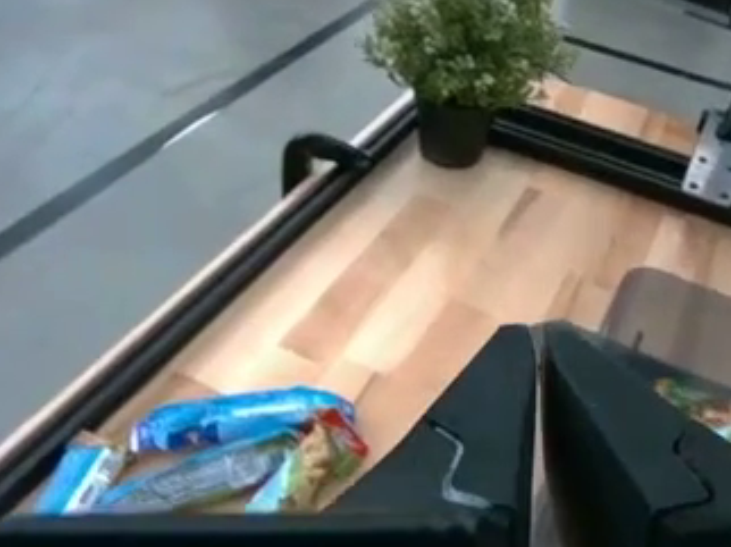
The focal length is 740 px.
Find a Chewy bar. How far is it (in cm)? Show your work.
Pixel: (223, 418)
Edges: (132, 432), (348, 402)
Span in the image = √((348 − 132)² + (432 − 402)²) = 218 px
Real span ≈ 13.2 cm
Distance from the camera = focal length × real span ÷ span in the image = 740 × 13.2 ÷ 218 = 44.8 cm
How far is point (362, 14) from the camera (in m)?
2.923
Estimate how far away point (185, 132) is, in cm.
217.4
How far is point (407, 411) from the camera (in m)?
0.504
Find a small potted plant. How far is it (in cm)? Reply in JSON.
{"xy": [466, 41], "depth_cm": 61.3}
